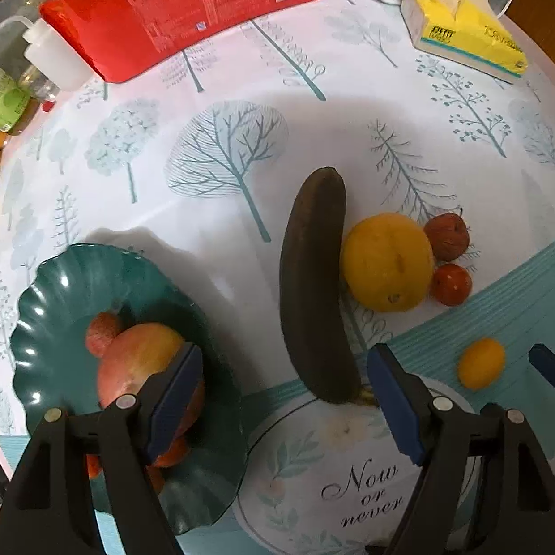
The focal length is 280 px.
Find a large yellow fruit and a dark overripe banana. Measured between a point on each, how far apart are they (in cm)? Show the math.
Large yellow fruit: pixel (388, 262), depth: about 12.1 cm
Dark overripe banana: pixel (314, 278), depth: about 14.4 cm
Gap in the image plane: about 3.3 cm
Depth gap = 14.4 - 12.1 = 2.3 cm
Distance = sqrt(gap in the image plane^2 + depth gap^2) = sqrt(3.3^2 + 2.3^2) = 4.0 cm
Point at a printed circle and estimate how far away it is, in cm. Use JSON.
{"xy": [350, 479], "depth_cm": 15.5}
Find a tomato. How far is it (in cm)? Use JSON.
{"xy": [451, 285], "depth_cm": 14.3}
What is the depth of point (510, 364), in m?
0.152
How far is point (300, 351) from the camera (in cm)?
14.2
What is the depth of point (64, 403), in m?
0.172
